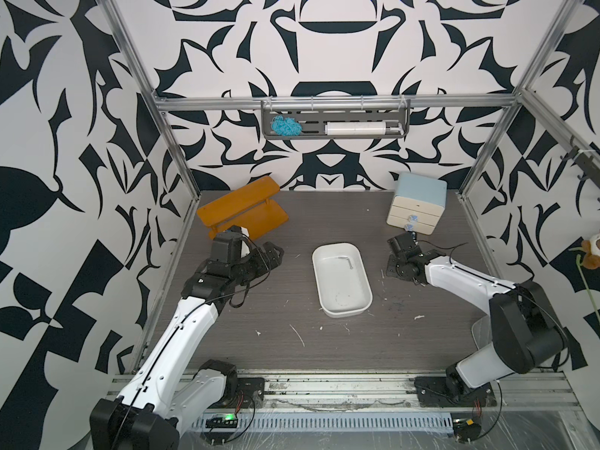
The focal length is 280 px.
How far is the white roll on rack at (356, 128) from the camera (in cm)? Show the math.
Endpoints: (325, 128), (386, 128)
Physical span ~ 19.5 cm
Span in pixels = 386 - 325 = 61 px
Distance from the camera = focal length * physical span / span in pixels = 280 * 19.5 / 61 = 89.5 cm
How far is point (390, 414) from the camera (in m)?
0.72
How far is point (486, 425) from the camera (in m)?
0.71
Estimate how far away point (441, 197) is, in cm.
99.2
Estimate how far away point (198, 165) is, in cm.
115.4
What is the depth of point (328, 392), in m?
0.76
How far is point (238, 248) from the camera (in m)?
0.61
